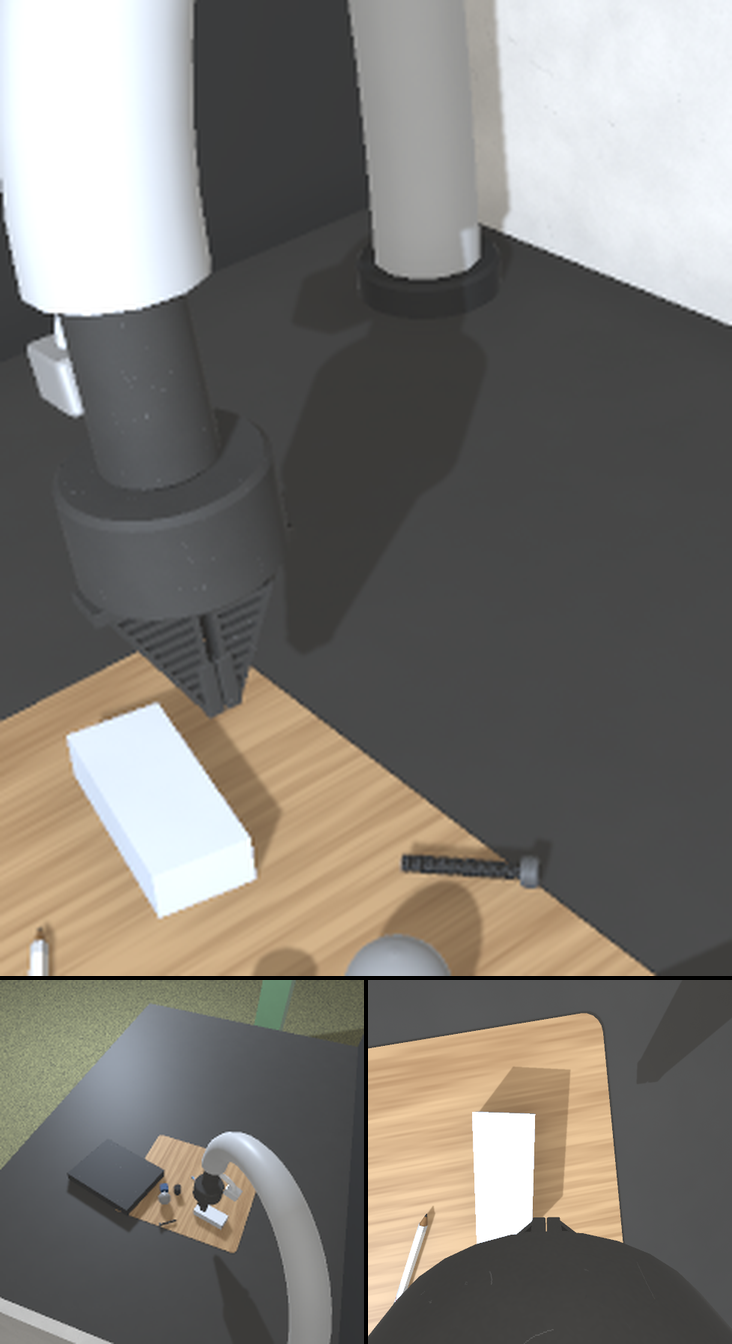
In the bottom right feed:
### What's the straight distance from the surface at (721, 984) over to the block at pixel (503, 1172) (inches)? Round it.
8 in.

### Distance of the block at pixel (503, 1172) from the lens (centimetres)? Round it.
16 cm.

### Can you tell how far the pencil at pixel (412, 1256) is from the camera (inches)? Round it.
7 in.

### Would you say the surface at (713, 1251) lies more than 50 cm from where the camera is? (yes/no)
No.

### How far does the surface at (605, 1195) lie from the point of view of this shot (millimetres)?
192 mm.

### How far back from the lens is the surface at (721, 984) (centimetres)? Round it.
16 cm.

